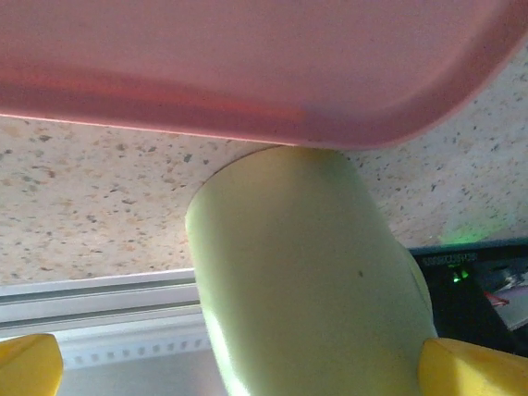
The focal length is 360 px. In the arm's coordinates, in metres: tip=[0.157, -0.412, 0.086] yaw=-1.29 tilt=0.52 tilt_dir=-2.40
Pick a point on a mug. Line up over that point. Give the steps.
Mug: pixel (306, 306)
Spot straight below the gripper: (189, 164)
Offset right in the picture ≈ 0.022 m
Offset up in the picture ≈ -0.001 m
Picture right, in the arm's axes = (cos(yaw), sin(yaw)) = (cos(-1.29), sin(-1.29)) = (0.277, -0.961)
Picture up, in the arm's axes = (-sin(yaw), cos(yaw)) = (0.961, 0.277)
Move = offset right * picture right + offset up * picture up = 0.022 * (0.277, -0.961) + (-0.001) * (0.961, 0.277) = (0.005, -0.021) m
Goal = tip + move = (0.157, -0.412) + (0.005, -0.021) = (0.162, -0.433) m
Distance to move = sqrt(0.005^2 + (-0.021)^2) = 0.022 m
Lined up before moving (within 0.02 m)? 0.022 >= 0.02, so no
